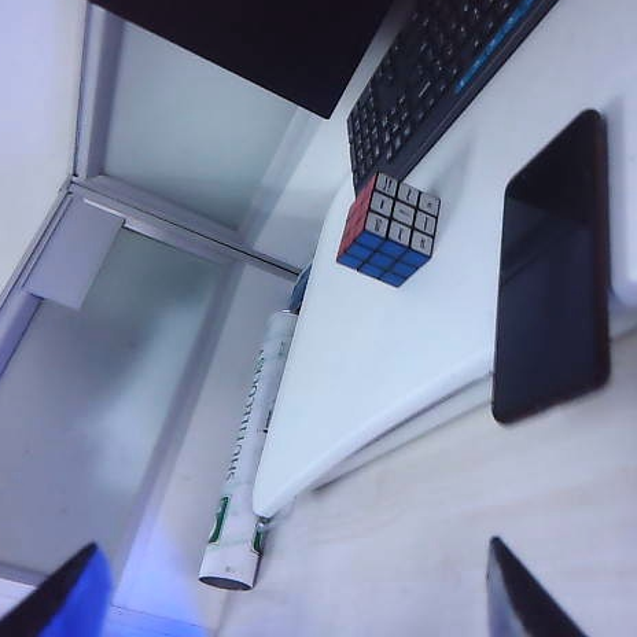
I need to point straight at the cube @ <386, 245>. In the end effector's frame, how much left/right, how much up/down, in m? 0.022 right, then 0.123 down
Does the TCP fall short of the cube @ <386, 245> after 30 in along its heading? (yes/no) No.
